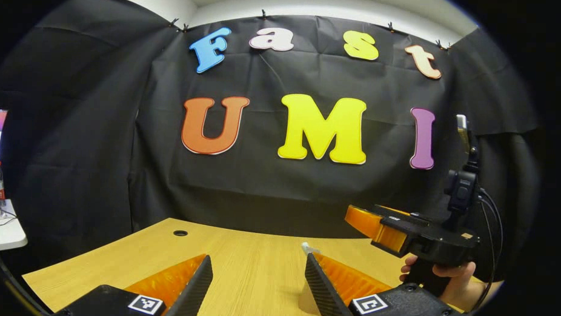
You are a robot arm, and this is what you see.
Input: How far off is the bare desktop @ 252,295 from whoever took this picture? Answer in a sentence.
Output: Looking through the camera, the bare desktop @ 252,295 is about 11.4in away.
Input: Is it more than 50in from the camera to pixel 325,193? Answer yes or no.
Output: No
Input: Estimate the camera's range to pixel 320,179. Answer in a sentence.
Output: The distance from the camera to pixel 320,179 comes out to 28.3in.
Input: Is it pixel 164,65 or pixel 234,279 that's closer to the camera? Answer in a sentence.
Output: Of pixel 164,65 and pixel 234,279, the lower depth value goes to pixel 234,279.
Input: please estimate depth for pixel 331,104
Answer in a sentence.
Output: Seen from the camera, pixel 331,104 lies at a depth of 29.7in.
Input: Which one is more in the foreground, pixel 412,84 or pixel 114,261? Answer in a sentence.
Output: Looking at pixel 412,84 and pixel 114,261, what sits nearer the lens is pixel 114,261.
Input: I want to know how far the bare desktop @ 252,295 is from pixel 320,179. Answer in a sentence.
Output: Pixel 320,179 lies at a distance from the bare desktop @ 252,295 of about 20.4in.
